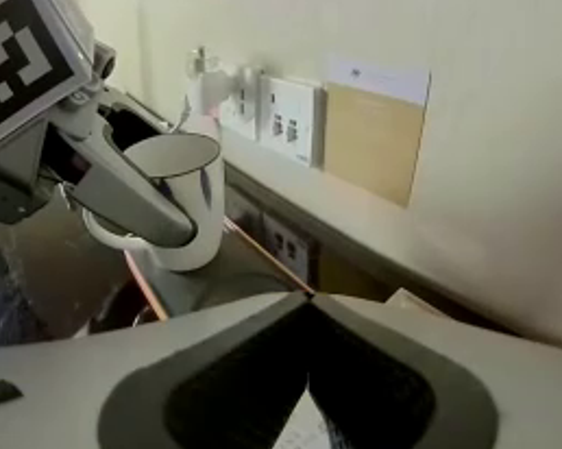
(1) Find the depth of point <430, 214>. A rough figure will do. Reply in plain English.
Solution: Looks like 0.26 m.
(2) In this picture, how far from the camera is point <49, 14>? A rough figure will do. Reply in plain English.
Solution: Looks like 0.12 m.
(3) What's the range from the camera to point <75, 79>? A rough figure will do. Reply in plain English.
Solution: The camera is 0.15 m from point <75, 79>.
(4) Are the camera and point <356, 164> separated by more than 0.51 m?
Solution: No
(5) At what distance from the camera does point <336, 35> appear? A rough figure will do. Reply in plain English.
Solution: 0.25 m.
